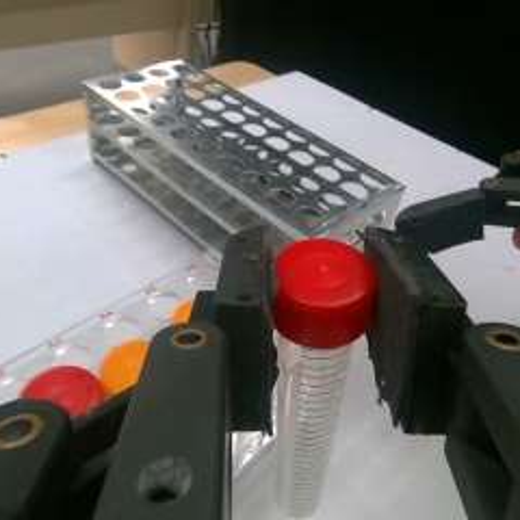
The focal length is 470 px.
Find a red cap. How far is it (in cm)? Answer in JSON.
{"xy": [323, 271], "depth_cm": 10.2}
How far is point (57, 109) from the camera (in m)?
0.522
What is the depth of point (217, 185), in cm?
32.1
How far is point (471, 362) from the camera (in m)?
0.069
